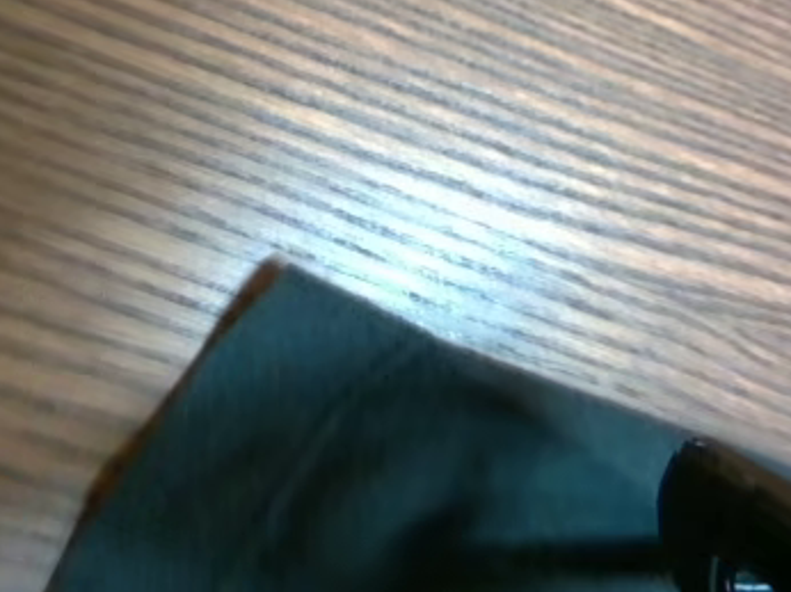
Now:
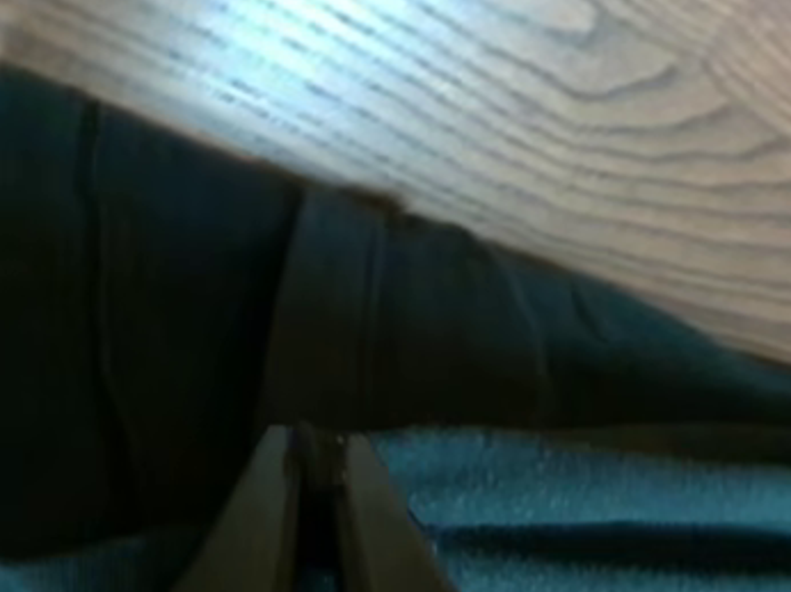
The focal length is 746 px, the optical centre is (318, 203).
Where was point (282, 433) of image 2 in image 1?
on the gripper
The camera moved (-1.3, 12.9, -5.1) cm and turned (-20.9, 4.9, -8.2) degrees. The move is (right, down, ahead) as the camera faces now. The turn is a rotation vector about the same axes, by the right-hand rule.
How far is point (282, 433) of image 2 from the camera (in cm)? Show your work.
Match in image 1: it moves with the camera, so can't triangulate
Depth ≈ 8.9 cm
